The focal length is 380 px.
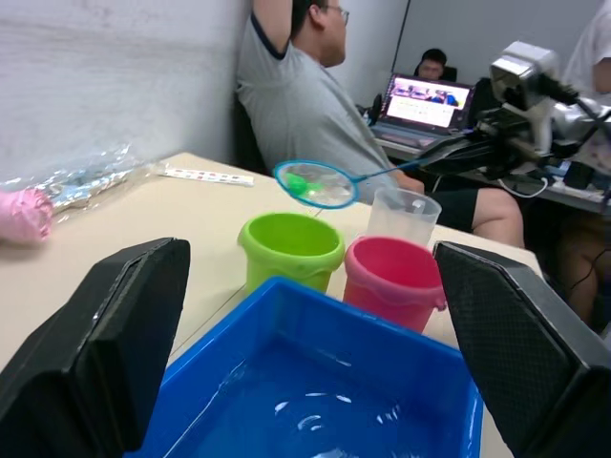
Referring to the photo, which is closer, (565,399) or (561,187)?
(565,399)

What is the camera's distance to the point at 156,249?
7.8 centimetres

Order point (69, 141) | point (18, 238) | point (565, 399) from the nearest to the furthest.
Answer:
1. point (565, 399)
2. point (18, 238)
3. point (69, 141)

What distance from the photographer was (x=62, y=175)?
0.59 m

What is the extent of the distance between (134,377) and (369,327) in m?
0.27

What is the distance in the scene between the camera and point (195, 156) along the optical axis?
83.5 cm

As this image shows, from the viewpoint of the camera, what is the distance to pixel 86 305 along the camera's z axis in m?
0.06

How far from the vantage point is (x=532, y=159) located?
345mm

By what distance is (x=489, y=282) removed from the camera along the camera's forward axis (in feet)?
0.24

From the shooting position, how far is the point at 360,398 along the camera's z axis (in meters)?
0.31

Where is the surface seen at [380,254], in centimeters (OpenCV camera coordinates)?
(8.7, 3.0, 41.1)

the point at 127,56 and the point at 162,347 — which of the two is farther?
the point at 127,56

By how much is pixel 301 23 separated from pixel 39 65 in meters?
0.66

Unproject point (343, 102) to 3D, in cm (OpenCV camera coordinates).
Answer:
(11.0, -32.5, 97.8)

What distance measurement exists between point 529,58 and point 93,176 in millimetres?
607

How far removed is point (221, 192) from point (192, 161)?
0.15 metres

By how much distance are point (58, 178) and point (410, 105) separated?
121.7cm

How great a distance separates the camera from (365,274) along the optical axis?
0.35 meters

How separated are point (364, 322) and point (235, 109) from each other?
2.774ft

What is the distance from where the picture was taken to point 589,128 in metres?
0.34

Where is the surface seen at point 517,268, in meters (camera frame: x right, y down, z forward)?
(0.043, 0.008, 0.073)

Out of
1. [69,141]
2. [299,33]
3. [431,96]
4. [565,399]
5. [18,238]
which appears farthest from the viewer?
[431,96]

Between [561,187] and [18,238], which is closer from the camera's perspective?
[18,238]
